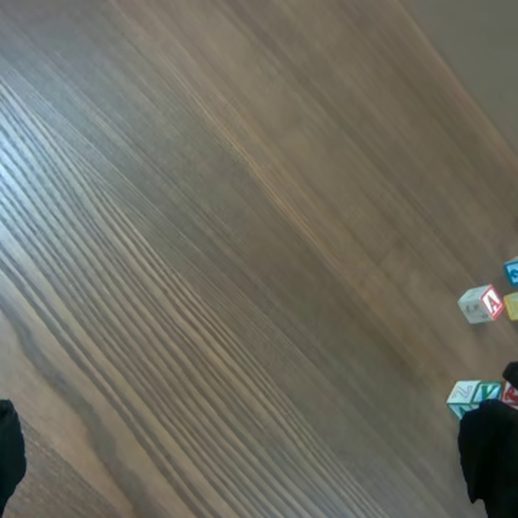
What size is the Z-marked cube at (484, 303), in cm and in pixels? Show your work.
Physical size ≈ 4.0 cm
Edge pixels: (463, 311), (499, 299)
Size in pixels = √((499 − 463)² + (311 − 299)²) = 38 px
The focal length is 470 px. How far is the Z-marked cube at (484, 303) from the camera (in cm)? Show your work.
Distance from the camera = focal length × physical size / size in pixels = 470 × 4.0 / 38 = 49.5 cm
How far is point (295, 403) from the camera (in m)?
0.395
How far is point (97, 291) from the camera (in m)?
0.346
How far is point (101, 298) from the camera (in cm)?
34.6
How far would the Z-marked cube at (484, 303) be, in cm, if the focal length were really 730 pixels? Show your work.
Distance from the camera = focal length × physical size / size in pixels = 730 × 4.0 / 38 = 76.8 cm
